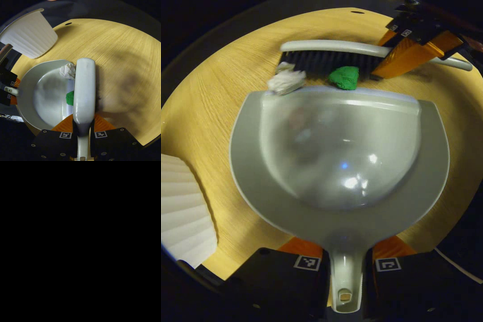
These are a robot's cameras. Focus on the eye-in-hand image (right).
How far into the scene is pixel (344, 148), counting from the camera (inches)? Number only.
6.3

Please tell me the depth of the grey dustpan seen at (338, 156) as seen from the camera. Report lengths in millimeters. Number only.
160

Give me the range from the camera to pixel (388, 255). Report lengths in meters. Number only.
0.068

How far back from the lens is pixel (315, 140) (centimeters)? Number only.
16.3

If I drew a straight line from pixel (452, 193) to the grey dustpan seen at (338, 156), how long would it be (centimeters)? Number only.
22.9

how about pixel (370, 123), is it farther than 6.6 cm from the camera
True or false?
True.

